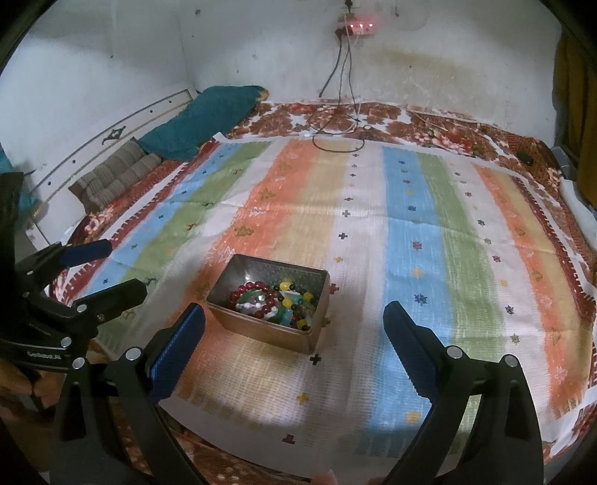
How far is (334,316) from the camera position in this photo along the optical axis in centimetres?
30.8

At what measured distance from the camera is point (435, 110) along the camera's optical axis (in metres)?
0.78

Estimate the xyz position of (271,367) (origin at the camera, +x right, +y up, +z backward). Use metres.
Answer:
(-0.032, -0.154, -0.256)

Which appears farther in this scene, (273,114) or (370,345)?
(273,114)

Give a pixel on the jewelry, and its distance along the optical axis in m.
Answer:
(276, 298), 0.329 m

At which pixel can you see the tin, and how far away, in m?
[268, 328], 0.245 m

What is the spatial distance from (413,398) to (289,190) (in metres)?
0.48

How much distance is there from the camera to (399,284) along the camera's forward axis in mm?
328

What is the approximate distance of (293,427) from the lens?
19.5 cm

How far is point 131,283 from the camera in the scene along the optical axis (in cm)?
11.5

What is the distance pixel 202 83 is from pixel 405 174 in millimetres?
1236

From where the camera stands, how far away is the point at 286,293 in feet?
1.08

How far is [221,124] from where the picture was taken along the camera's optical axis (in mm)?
852

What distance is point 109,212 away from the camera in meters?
0.56

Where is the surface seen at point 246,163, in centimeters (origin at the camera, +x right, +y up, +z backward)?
(-15.9, 25.0, -66.6)

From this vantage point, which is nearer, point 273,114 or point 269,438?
point 269,438

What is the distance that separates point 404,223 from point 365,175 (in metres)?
0.20

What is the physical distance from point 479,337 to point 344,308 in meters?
0.22

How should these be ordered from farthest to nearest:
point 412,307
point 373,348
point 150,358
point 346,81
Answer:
point 346,81 > point 412,307 > point 373,348 > point 150,358
